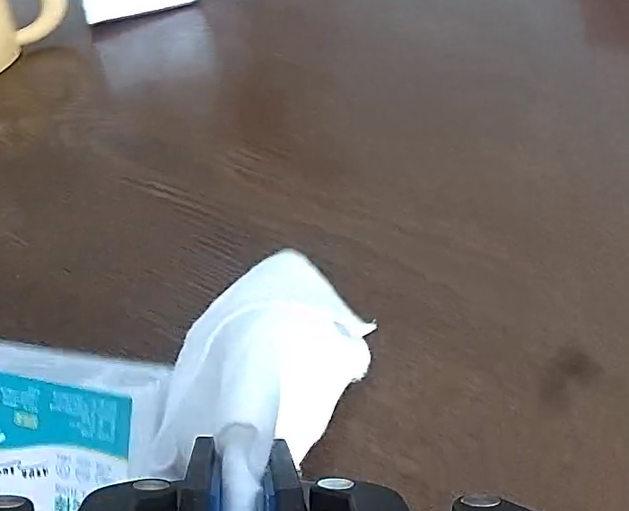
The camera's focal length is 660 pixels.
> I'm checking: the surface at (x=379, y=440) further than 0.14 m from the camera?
Yes.
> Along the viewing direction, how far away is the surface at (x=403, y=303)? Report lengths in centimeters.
~24.9 cm.
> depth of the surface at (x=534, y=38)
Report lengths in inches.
~16.4 in.
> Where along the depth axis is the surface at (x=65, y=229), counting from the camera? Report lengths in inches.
~11.8 in.
